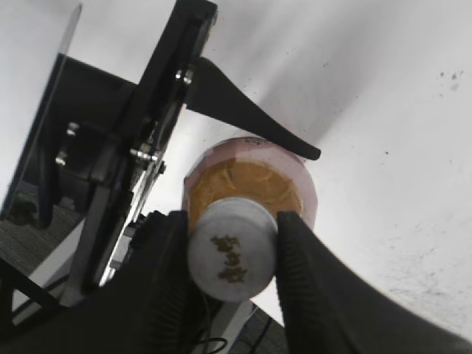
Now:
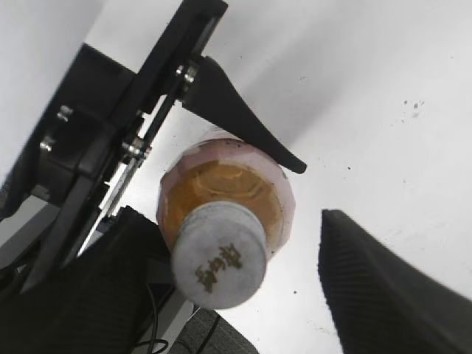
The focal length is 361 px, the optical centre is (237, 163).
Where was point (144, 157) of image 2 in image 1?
[153, 161]
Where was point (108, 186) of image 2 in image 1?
[131, 193]
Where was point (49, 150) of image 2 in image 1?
[64, 164]
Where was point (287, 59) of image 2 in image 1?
[307, 49]
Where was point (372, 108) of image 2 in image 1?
[404, 86]
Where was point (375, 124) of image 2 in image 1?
[410, 103]
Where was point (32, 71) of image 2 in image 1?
[13, 92]
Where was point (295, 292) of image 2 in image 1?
hidden
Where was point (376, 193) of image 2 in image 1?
[420, 176]
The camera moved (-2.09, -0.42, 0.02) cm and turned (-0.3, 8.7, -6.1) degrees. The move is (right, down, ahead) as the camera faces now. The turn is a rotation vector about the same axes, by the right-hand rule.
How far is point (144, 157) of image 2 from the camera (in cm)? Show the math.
Same point in image 1: (153, 161)
Lens distortion: small
Without the rotation = (153, 161) rotated by (0.3, -8.7, 6.1) degrees = (94, 147)
Parallax in x = 94 − 144 = -50 px
Pixels from centre = 94 − 237 = -143 px
Depth = (focal length × move right − pixels from centre × move ahead) / parallax = (361 × (-2.09) − (-143) × 0.02) / (-50) = (-754.49 − (-2.86)) / (-50) = -751.63 / (-50) = 15.0 cm
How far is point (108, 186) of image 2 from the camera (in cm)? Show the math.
Same point in image 1: (131, 193)
Lens distortion: small
Without the rotation = (131, 193) rotated by (0.3, -8.7, 6.1) degrees = (66, 178)
Parallax in x = 66 − 108 = -42 px
Pixels from centre = 66 − 237 = -171 px
Depth = (focal length × move right − pixels from centre × move ahead) / parallax = (361 × (-2.09) − (-171) × 0.02) / (-42) = (-754.49 − (-3.42)) / (-42) = -751.07 / (-42) = 17.9 cm
